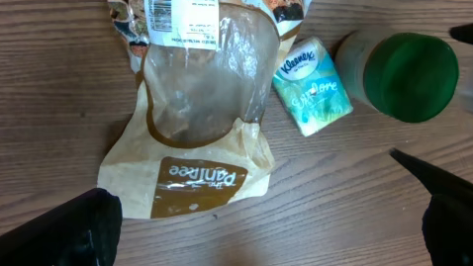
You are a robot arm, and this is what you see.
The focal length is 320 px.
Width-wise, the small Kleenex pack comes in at 2.0 inches.
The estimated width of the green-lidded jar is 2.4 inches.
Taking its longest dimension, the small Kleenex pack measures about 2.9 inches.
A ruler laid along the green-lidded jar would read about 3.8 inches.
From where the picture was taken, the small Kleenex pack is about 10.8 inches away.
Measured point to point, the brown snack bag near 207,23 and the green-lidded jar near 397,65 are 5.4 inches apart.
